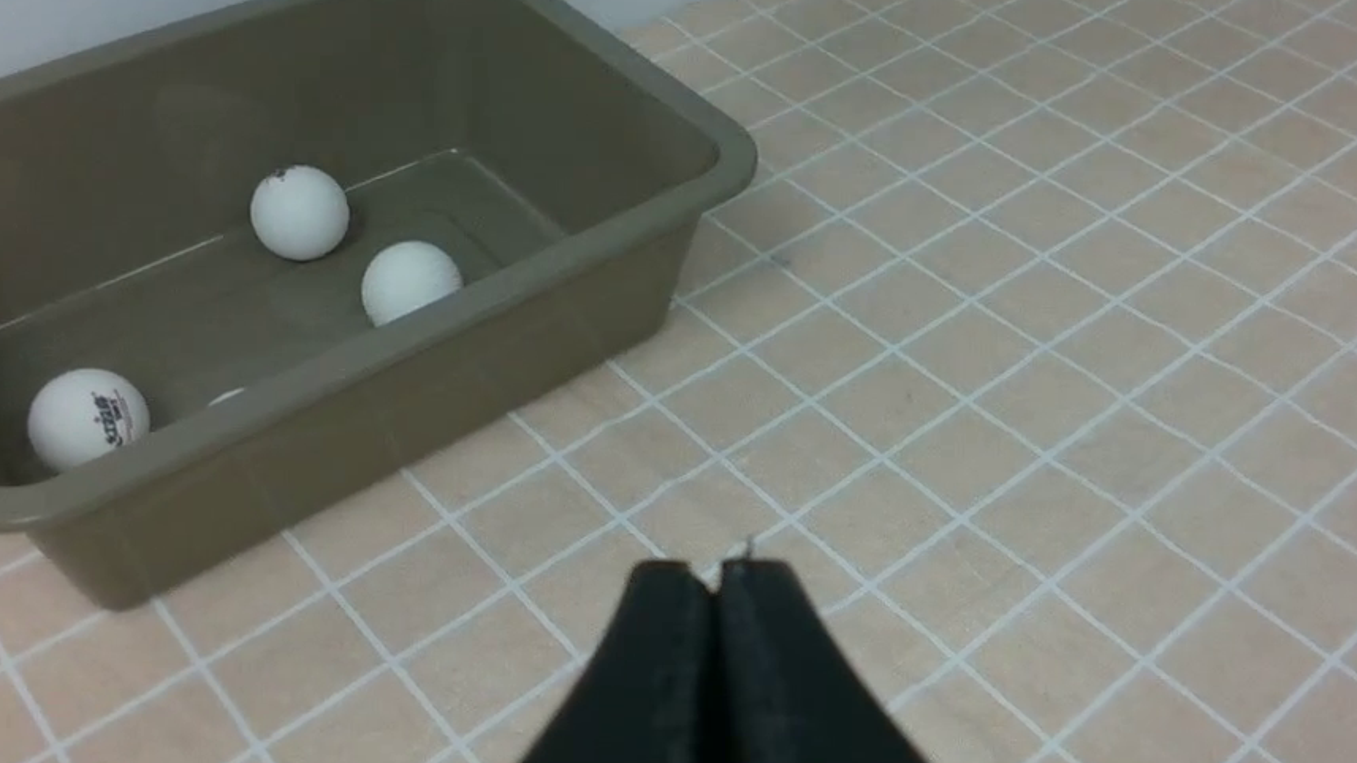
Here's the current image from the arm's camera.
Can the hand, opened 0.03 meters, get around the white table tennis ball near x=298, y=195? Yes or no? No
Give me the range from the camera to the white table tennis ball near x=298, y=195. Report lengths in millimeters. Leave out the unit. 612
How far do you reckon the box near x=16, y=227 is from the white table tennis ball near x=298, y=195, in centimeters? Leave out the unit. 11.0
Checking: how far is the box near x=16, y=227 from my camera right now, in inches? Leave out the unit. 22.7
